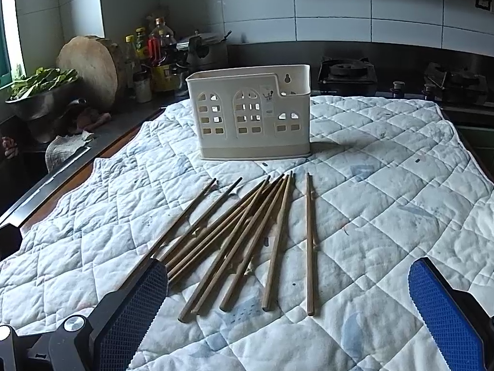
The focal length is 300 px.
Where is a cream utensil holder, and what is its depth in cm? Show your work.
Pixel: (252, 111)
Edges: (193, 116), (309, 111)
Apparent size = sqrt((309 - 193)**2 + (116 - 111)**2) = 116 px
True size ~ 18.7 cm
Depth = focal length * true size / apparent size = 300 * 18.7 / 116 = 48.4 cm
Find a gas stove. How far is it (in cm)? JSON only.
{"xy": [411, 82], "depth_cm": 101.3}
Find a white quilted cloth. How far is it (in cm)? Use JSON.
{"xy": [408, 215], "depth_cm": 34.8}
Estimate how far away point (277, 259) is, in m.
0.301
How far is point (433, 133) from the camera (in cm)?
54.7
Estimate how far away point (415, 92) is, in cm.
91.9
